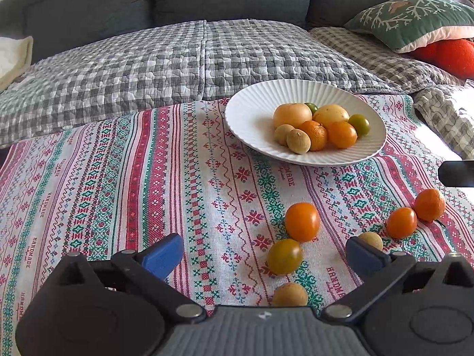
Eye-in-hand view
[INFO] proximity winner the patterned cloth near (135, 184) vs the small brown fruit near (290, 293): the small brown fruit
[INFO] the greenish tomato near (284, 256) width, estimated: 2.9 cm
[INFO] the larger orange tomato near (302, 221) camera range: 22.0 cm
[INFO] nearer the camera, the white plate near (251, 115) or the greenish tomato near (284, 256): the greenish tomato
